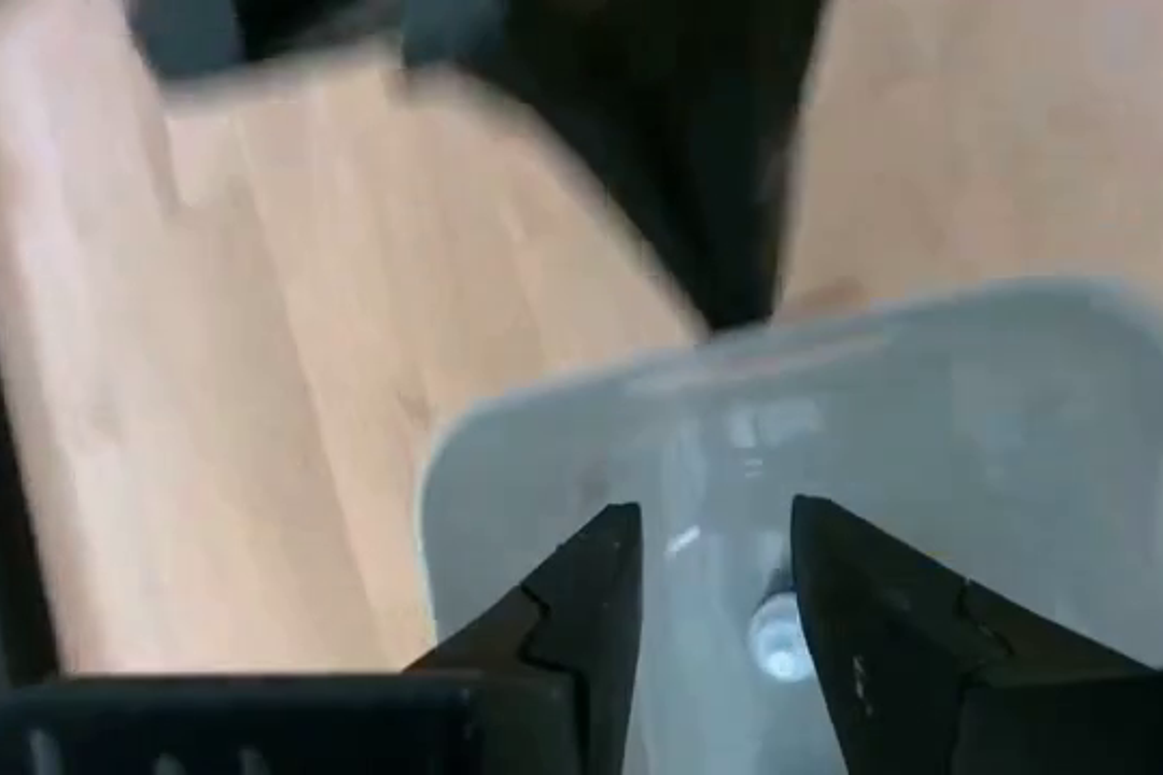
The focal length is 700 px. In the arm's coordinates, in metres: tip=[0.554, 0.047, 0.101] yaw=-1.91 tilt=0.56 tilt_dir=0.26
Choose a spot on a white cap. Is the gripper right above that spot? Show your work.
White cap: pixel (778, 633)
Spot straight below the gripper: (795, 494)
Error right in the image ≈ -0.006 m
Error up in the image ≈ -0.038 m
Image right, in the arm's axes = (cos(yaw), sin(yaw)) = (cos(-1.91), sin(-1.91)) = (-0.333, -0.943)
Image up, in the arm's axes = (-sin(yaw), cos(yaw)) = (0.943, -0.333)
Move = error right · image right + error up · image up = -0.006 · (-0.333, -0.943) + (-0.038) · (0.943, -0.333) = (-0.034, 0.018) m
Goal = tip + move = (0.554, 0.047) + (-0.034, 0.018) = (0.520, 0.065) m
Distance to move = √((-0.034)² + 0.018²) = 0.038 m
Lined up (within 0.02 m)? 0.038 ≥ 0.02, so no
